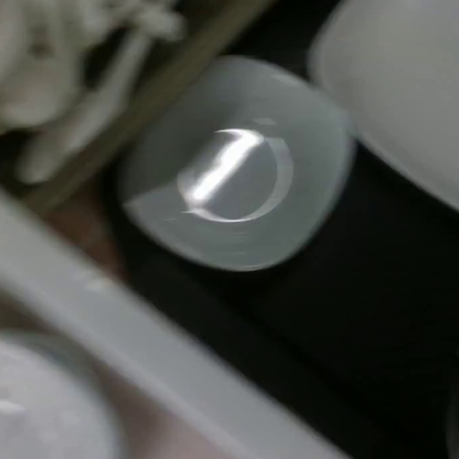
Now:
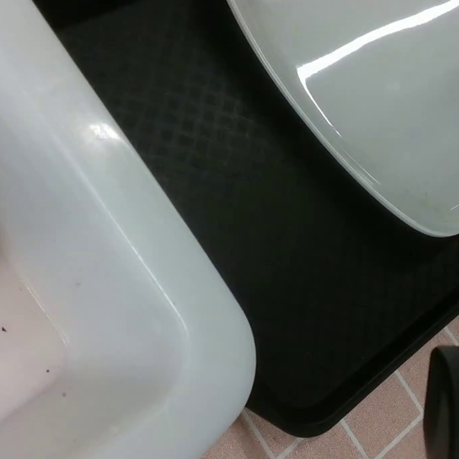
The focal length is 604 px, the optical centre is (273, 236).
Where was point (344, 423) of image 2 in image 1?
out of view
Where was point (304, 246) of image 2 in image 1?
[424, 298]
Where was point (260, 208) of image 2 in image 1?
[371, 281]
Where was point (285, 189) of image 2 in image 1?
[387, 253]
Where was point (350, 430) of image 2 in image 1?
out of view
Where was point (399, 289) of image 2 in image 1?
out of view
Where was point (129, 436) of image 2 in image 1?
out of view
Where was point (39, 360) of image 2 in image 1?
out of view
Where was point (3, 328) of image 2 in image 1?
out of view
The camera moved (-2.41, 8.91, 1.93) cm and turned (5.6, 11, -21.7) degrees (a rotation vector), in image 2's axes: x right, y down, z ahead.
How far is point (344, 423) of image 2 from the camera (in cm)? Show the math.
Match in image 1: out of view, so can't triangulate
Estimated depth ~ 35.3 cm
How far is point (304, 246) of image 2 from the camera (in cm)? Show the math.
Match in image 1: (424, 298)
Lens distortion: small
With the camera's turn undone = (424, 298) rotated by (-5.6, -11, 21.7) degrees = (265, 385)
Parallax in y = 385 - 246 = 139 px
Pixels from centre = 385 - 236 = 149 px
Depth = (focal length * move down - pixels from centre * move ahead) / parallax = (604 * 8.91 - 149 * 1.93) / 139 = (5381.64 - 287.57) / 139 = 5094.07 / 139 = 36.6 cm
